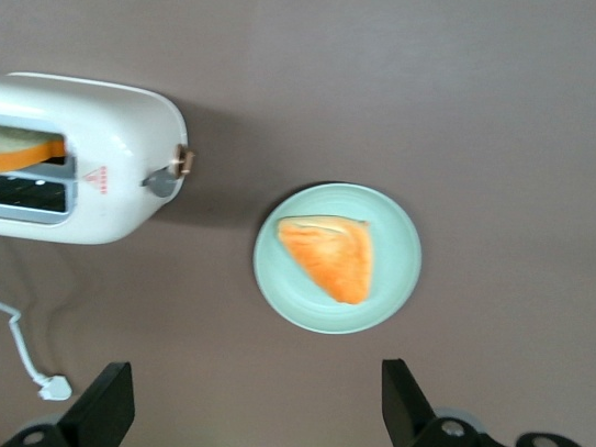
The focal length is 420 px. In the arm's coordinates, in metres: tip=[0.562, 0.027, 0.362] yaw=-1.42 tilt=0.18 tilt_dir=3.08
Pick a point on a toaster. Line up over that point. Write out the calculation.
Toaster: pixel (97, 156)
Going straight down, the gripper lands at: (292, 165)
Error right in the image ≈ -0.153 m
Error up in the image ≈ 0.041 m
Image right, in the arm's axes = (cos(yaw), sin(yaw)) = (cos(-1.42), sin(-1.42)) = (0.150, -0.989)
Image up, in the arm's axes = (-sin(yaw), cos(yaw)) = (0.989, 0.150)
Move = error right × image right + error up × image up = -0.153 × (0.150, -0.989) + 0.041 × (0.989, 0.150) = (0.018, 0.157) m
Goal = tip + move = (0.562, 0.027) + (0.018, 0.157) = (0.580, 0.184) m
Length of the move = √(0.018² + 0.157²) = 0.158 m
Lined up before the move (within 0.02 m)? 0.158 ≥ 0.02, so no
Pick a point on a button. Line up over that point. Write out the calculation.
Button: pixel (160, 180)
Going straight down, the gripper lands at: (292, 165)
Error right in the image ≈ -0.108 m
Error up in the image ≈ 0.016 m, after correcting for the viewing angle (in raw pixels, the point is below the landing spot)
Image right, in the arm's axes = (cos(yaw), sin(yaw)) = (cos(-1.42), sin(-1.42)) = (0.150, -0.989)
Image up, in the arm's axes = (-sin(yaw), cos(yaw)) = (0.989, 0.150)
Move = error right × image right + error up × image up = -0.108 × (0.150, -0.989) + 0.016 × (0.989, 0.150) = (0.000, 0.109) m
Goal = tip + move = (0.562, 0.027) + (0.000, 0.109) = (0.562, 0.136) m
Length of the move = √(0.000² + 0.109²) = 0.109 m
Lined up before the move (within 0.02 m)? 0.109 ≥ 0.02, so no
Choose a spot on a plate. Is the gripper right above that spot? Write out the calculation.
Plate: pixel (398, 258)
Going straight down, the gripper lands at: (292, 165)
Error right in the image ≈ 0.132 m
Error up in the image ≈ -0.118 m
Image right, in the arm's axes = (cos(yaw), sin(yaw)) = (cos(-1.42), sin(-1.42)) = (0.150, -0.989)
Image up, in the arm's axes = (-sin(yaw), cos(yaw)) = (0.989, 0.150)
Move = error right × image right + error up × image up = 0.132 × (0.150, -0.989) + (-0.118) × (0.989, 0.150) = (-0.097, -0.148) m
Goal = tip + move = (0.562, 0.027) + (-0.097, -0.148) = (0.465, -0.121) m
Length of the move = √((-0.097)² + (-0.148)²) = 0.177 m
Lined up (within 0.02 m)? 0.177 ≥ 0.02, so no
